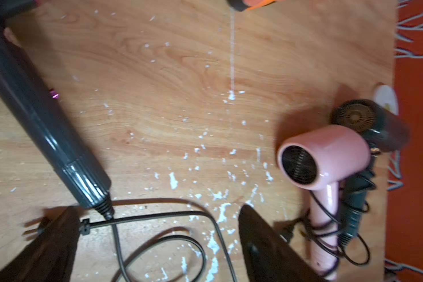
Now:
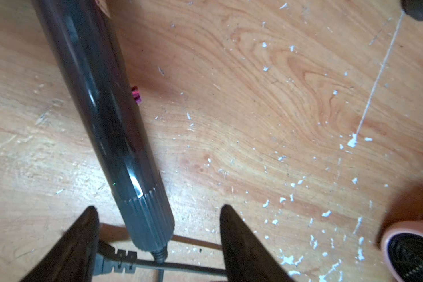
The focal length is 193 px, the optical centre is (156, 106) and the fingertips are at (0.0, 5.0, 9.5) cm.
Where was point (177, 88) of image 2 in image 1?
[92, 87]
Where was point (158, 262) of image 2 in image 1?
[108, 218]
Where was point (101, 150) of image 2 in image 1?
[37, 141]
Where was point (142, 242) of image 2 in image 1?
[85, 200]
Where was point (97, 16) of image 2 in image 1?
[10, 47]
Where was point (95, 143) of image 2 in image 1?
[33, 139]
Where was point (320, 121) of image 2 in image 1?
[204, 87]
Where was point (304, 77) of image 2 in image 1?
[182, 60]
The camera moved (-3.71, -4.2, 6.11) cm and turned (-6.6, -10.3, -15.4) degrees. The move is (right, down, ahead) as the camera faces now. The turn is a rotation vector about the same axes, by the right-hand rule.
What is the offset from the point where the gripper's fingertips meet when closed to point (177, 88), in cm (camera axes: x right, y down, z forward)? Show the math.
In image 1: (92, 87)
Lens distortion: small
Corrected for the turn = (92, 87) rotated by (6.6, 10.3, 15.4) degrees = (137, 54)
Disparity in x = 137 - 177 = -40 px
Pixels from centre = 137 - 156 = -19 px
Depth = (focal length * move right - pixels from centre * move ahead) / disparity = (193 * (-3.71) - (-19) * 6.11) / (-40) = (-716.03 - (-116.09)) / (-40) = -599.94 / (-40) = 15.0 cm
Right of the camera = (x - centre x) * depth / focal length = (177 - 156) * 15.0 / 193 = 1.6 cm
Down from the camera = (y - centre y) * depth / focal length = (88 - 106) * 15.0 / 193 = -1.4 cm
From the fingertips = (right, down, depth) - fingertips = (1.6, -1.4, 15.0) - (0.0, 5.0, 9.5) = (1.6, -6.4, 5.5) cm
Between the fingers? no
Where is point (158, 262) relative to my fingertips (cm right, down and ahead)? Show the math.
In image 1: (108, 218)
Lens distortion: small
Corrected for the turn = (108, 218) rotated by (6.6, 10.3, 15.4) degrees = (122, 176)
Disparity in y = 176 - 262 = -86 px
Pixels from centre = 176 - 106 = 70 px
Depth = (focal length * move down - pixels from centre * move ahead) / disparity = (193 * (-4.2) - 70 * 6.11) / (-86) = (-810.6 - 427.7) / (-86) = -1238.3 / (-86) = 14.4 cm
Right of the camera ~ 0.1 cm
Down from the camera ~ 10.9 cm
From the fingertips = (right, down, depth) - fingertips = (0.1, 10.9, 14.4) - (0.0, 5.0, 9.5) = (0.1, 5.9, 4.9) cm
Between the fingers? no
